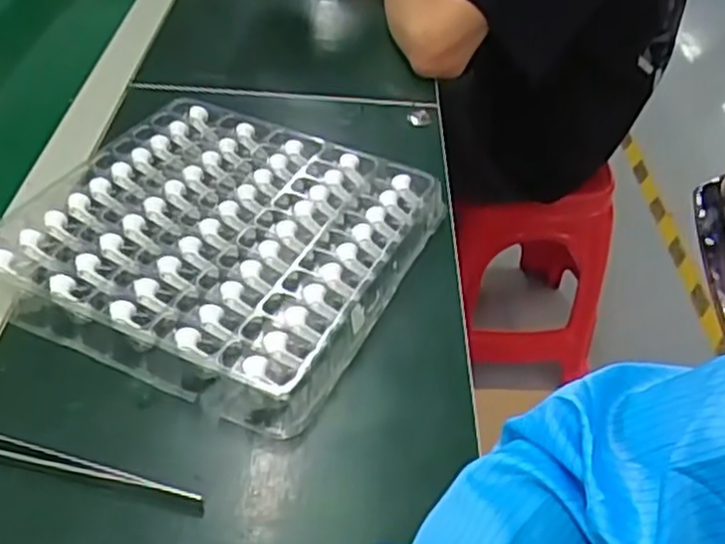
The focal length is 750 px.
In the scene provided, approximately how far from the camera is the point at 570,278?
1498 mm

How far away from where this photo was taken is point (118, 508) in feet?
1.270

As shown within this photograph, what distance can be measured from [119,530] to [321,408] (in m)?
0.128

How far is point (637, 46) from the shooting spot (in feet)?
3.369

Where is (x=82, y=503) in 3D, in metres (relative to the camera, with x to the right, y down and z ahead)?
(-0.145, 0.120, 0.389)

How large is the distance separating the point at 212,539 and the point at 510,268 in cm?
133.8

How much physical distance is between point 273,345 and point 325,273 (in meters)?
0.072

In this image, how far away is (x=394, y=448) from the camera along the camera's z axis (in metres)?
0.430

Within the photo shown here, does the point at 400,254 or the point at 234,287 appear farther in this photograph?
the point at 400,254

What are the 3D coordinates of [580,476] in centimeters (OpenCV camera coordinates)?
(10.2, 9.6, 34.9)

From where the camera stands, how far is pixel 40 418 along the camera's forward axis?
420 millimetres

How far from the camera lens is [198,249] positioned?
0.514m

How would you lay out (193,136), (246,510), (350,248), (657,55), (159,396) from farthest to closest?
(657,55), (193,136), (350,248), (159,396), (246,510)

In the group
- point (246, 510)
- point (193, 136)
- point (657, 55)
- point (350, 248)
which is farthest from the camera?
point (657, 55)

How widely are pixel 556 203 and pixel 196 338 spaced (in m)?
0.830

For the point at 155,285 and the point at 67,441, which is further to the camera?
the point at 155,285

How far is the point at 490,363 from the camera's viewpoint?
1314 mm

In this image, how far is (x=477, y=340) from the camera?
4.269 feet

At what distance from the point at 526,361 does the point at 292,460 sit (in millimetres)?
980

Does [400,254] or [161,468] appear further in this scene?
[400,254]

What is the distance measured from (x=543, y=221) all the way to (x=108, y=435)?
2.940ft

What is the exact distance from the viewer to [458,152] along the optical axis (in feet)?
3.573

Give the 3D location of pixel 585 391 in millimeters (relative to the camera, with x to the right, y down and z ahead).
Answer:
(107, 57, 358)
